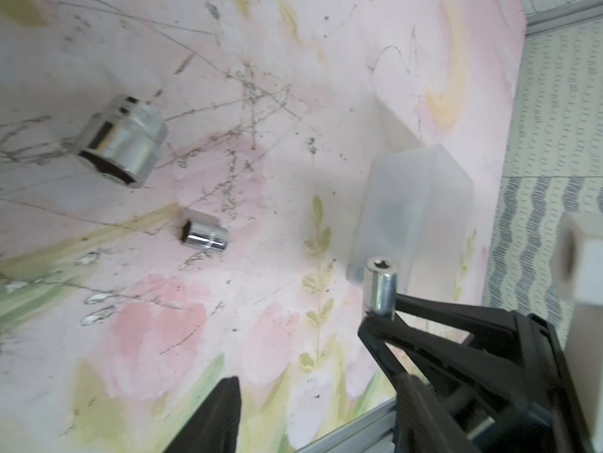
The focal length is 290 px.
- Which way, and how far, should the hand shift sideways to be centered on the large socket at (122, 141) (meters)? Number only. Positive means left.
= 0.088
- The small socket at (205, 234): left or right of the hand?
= left
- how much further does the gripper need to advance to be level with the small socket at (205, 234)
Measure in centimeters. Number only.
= 9.7
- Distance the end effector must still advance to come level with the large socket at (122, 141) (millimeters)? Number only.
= 73
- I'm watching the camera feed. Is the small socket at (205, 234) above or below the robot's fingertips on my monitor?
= above
